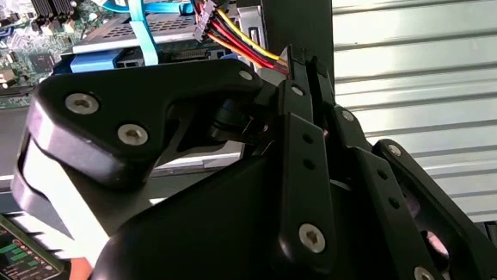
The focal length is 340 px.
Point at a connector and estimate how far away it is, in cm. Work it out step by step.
Location: (209, 7)
Edge pixels: (197, 41), (212, 1)
Size in the image = sqrt((212 - 197)**2 + (41 - 1)**2) = 43 px
True size ~ 2.1 cm
Depth = focal length * true size / size in the image = 340 * 2.1 / 43 = 16.6 cm
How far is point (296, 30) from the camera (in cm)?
17.8
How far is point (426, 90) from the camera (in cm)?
39.8
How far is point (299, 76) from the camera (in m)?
0.137
